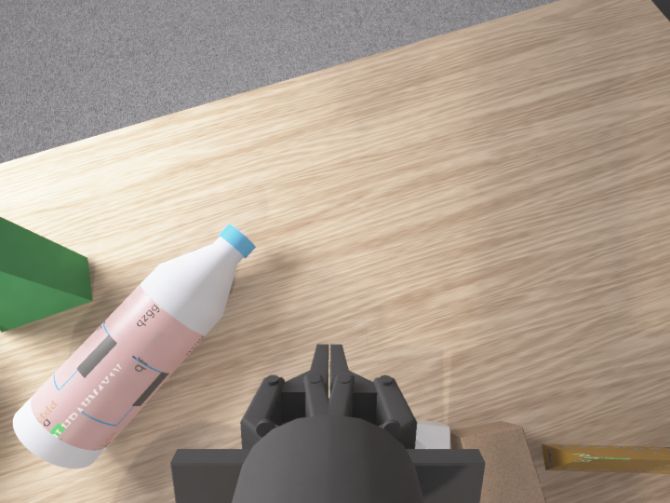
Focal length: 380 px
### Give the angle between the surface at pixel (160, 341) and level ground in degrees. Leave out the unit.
42

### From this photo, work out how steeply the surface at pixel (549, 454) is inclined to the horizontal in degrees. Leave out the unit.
90

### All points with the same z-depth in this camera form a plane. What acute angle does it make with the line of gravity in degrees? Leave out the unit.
70

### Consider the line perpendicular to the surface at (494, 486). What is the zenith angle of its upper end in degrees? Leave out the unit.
0

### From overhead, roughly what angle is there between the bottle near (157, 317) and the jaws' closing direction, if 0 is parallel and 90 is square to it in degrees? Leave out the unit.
51

